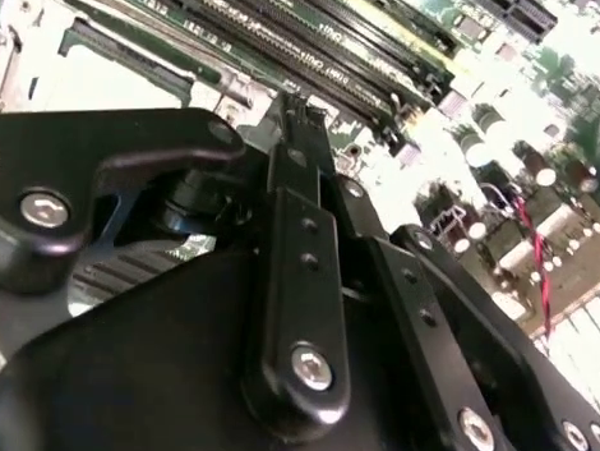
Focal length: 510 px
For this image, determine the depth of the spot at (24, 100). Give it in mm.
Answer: The camera's distance to the spot at (24, 100) comes out to 159 millimeters.
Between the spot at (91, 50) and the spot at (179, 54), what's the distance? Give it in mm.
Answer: Measured in 3D, the distance from the spot at (91, 50) to the spot at (179, 54) is 27 millimeters.
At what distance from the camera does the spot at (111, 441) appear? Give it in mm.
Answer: The spot at (111, 441) has a depth from the camera of 54 millimeters.
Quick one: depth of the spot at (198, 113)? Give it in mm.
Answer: From the lens, the spot at (198, 113) is about 120 millimeters away.
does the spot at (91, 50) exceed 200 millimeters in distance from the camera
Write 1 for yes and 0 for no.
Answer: 0
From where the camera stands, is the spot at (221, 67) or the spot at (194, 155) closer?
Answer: In this photo, of the spot at (221, 67) and the spot at (194, 155), the one closer to the camera is the spot at (194, 155).
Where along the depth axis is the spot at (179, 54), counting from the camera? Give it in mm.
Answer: The spot at (179, 54) is at a depth of 158 millimeters.
